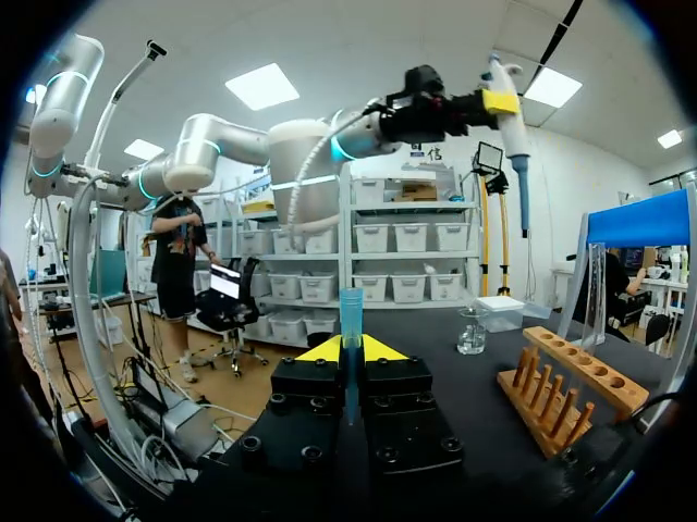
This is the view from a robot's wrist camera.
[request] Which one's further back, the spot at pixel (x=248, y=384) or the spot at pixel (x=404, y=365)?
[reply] Comparing how far the spot at pixel (x=248, y=384) and the spot at pixel (x=404, y=365) are from the camera, the farther is the spot at pixel (x=248, y=384).
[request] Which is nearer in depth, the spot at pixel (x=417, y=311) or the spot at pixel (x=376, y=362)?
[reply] The nearer to the camera, of the spot at pixel (x=417, y=311) and the spot at pixel (x=376, y=362), is the spot at pixel (x=376, y=362).
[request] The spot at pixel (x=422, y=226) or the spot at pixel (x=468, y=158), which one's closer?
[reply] In the depth comparison of the spot at pixel (x=468, y=158) and the spot at pixel (x=422, y=226), the closer one is the spot at pixel (x=422, y=226).
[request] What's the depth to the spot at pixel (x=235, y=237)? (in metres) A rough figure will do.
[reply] From the viewpoint of this photo, the spot at pixel (x=235, y=237) is 2.2m away.
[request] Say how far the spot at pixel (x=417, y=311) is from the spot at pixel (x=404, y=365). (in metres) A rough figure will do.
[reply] The estimated distance from the spot at pixel (x=404, y=365) to the spot at pixel (x=417, y=311) is 0.7m.
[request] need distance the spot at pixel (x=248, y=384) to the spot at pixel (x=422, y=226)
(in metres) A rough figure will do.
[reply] The spot at pixel (x=248, y=384) and the spot at pixel (x=422, y=226) sit about 1.8m from each other.
